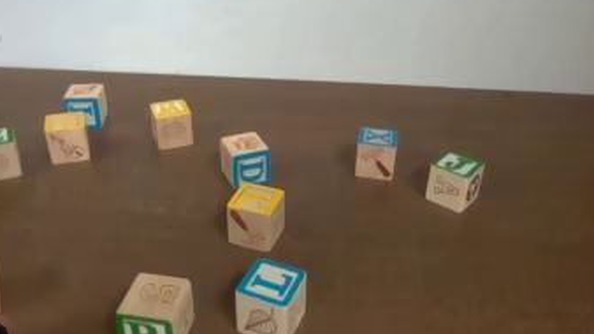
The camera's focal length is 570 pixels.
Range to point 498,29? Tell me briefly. Around 58.7 cm.
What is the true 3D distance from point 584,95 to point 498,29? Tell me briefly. Just about 12.7 cm.
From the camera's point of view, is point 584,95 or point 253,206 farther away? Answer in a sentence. Point 584,95 is further away.
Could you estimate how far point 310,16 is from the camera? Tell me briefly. Maybe 59.0 cm.
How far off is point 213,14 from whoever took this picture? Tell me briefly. Roughly 59.4 cm.
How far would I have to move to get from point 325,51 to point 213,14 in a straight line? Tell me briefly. approx 12.5 cm
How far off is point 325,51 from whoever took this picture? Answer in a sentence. That's 61.0 cm.
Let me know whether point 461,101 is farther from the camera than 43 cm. Yes
